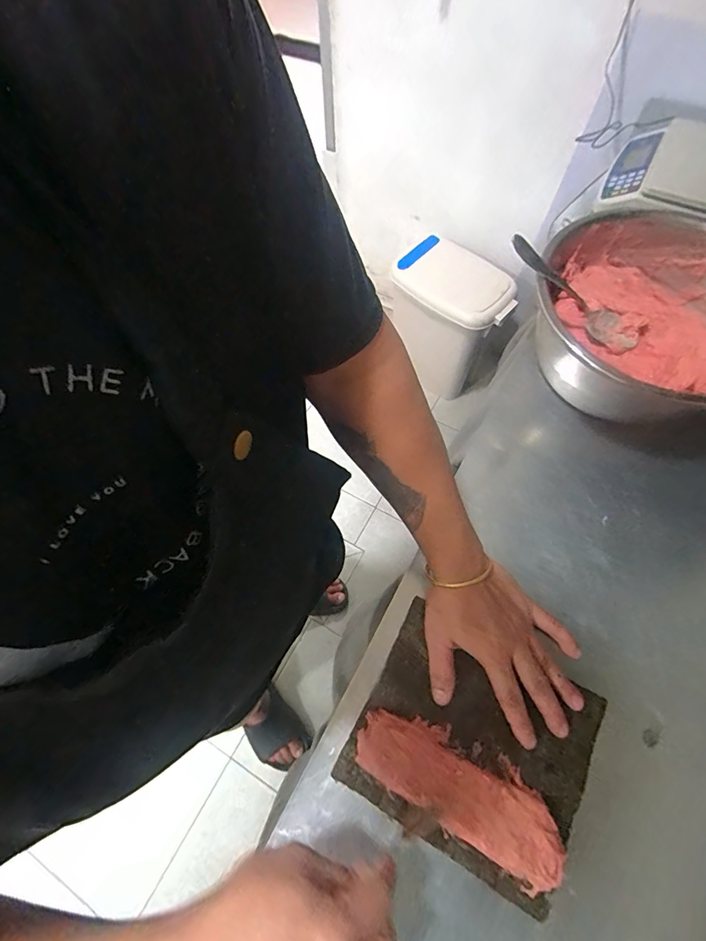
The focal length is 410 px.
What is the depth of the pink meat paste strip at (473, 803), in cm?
37.3
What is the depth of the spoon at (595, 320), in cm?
49.7
